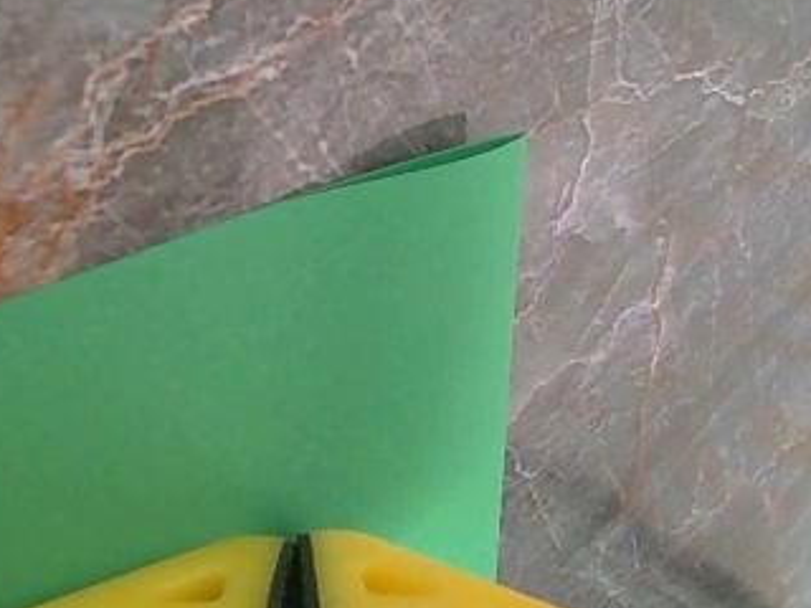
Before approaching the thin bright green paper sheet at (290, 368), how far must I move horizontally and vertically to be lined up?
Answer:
right 0.0 cm, up 2.4 cm
